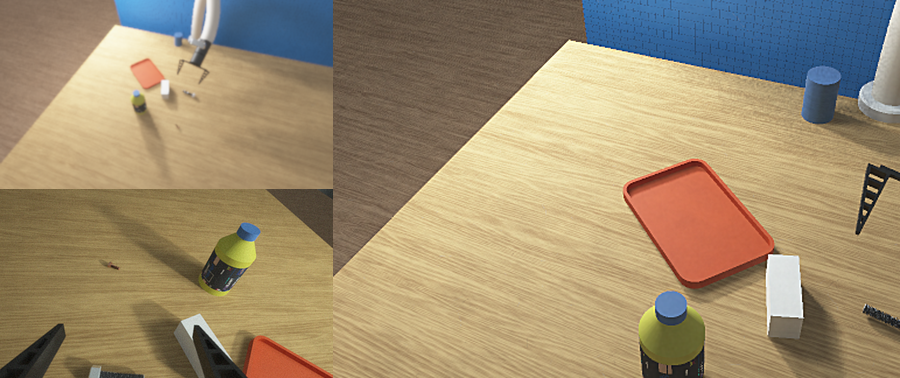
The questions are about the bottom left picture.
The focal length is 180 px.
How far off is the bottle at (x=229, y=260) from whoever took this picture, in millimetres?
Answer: Around 297 millimetres
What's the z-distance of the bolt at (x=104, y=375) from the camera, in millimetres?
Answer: Around 217 millimetres
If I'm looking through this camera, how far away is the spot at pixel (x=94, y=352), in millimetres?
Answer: Around 243 millimetres
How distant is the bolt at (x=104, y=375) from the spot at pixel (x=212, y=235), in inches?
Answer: Around 16.3 inches
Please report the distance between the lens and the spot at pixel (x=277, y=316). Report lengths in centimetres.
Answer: Around 36.4 centimetres
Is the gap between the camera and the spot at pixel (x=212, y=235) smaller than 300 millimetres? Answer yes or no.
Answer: No
